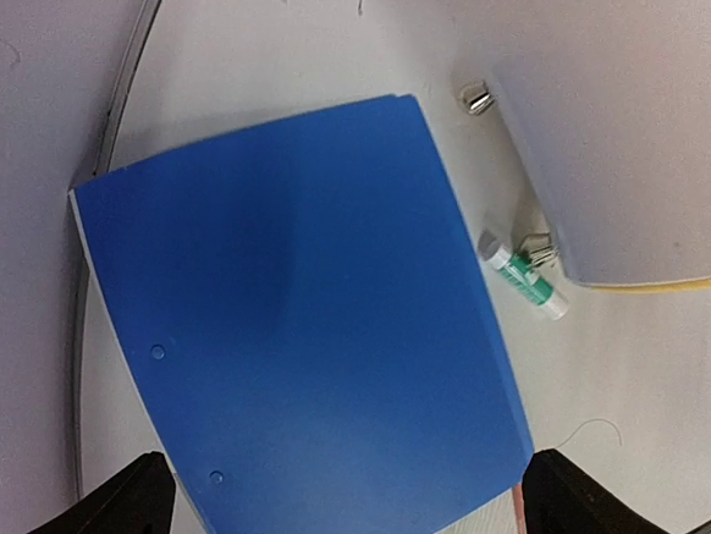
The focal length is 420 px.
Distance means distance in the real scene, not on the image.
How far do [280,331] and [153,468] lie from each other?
15.6 cm

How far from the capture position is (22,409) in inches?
6.57

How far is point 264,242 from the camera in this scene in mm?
241

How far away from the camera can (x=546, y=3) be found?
6.00 inches

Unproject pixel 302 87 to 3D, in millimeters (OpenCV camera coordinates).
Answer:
(-37, -126, 272)

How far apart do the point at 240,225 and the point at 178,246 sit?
0.039 m

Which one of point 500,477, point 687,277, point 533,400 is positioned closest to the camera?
point 687,277

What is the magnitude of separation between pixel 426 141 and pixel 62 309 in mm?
273

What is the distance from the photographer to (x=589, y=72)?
152 millimetres

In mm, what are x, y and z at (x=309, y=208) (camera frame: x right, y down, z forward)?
(-28, -36, 251)

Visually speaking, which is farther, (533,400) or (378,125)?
(533,400)

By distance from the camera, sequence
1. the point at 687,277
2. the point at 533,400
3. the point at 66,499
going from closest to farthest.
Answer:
the point at 687,277
the point at 66,499
the point at 533,400

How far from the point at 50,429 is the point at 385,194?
0.875 ft

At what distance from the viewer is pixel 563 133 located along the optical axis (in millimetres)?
187

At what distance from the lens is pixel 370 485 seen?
0.247 m

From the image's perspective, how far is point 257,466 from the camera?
0.230m

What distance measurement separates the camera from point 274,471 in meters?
0.232

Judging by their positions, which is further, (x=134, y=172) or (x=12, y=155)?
(x=134, y=172)

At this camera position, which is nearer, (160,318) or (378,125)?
(160,318)

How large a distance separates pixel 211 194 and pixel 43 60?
0.416ft

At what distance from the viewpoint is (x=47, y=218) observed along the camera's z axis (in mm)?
188

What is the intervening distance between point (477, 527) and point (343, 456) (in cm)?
15.1

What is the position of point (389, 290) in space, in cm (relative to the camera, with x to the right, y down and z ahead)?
(2.1, 1.5, 26.0)
